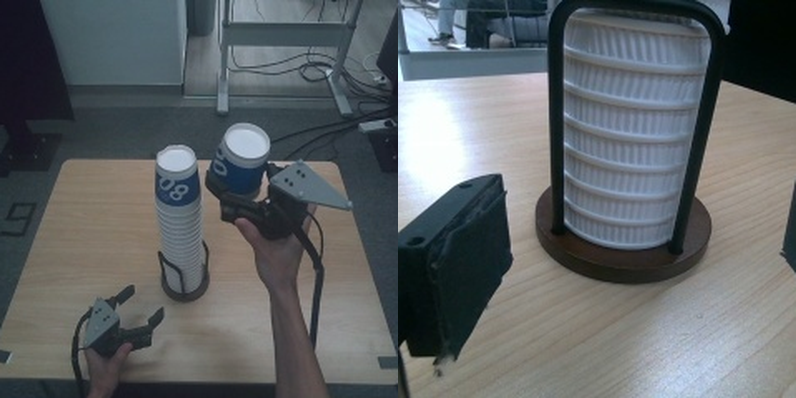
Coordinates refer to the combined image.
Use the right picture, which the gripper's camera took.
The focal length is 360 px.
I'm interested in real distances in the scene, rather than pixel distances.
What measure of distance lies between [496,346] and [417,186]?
0.488 ft

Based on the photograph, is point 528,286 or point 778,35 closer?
point 528,286

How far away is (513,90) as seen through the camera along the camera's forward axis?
466mm

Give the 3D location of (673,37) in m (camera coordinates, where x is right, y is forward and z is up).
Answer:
(0.030, 0.138, 0.063)

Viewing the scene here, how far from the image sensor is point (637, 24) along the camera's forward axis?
0.443 feet

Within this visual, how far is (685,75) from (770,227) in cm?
13.8

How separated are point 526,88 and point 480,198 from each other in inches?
16.33

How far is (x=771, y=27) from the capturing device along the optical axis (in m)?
0.661

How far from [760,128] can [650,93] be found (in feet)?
1.027

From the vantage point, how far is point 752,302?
0.574 feet

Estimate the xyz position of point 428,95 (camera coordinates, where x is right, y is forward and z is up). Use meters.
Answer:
(-0.191, 0.424, 0.118)

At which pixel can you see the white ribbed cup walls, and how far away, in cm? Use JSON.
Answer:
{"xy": [631, 141], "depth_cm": 15.8}

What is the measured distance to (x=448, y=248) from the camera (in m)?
0.075

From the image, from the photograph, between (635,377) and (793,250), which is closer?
(793,250)

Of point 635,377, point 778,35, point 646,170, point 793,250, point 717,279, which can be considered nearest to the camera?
point 793,250

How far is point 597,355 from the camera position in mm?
148

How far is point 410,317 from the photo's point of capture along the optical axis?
0.074 m

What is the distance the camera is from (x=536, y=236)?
21.3 centimetres
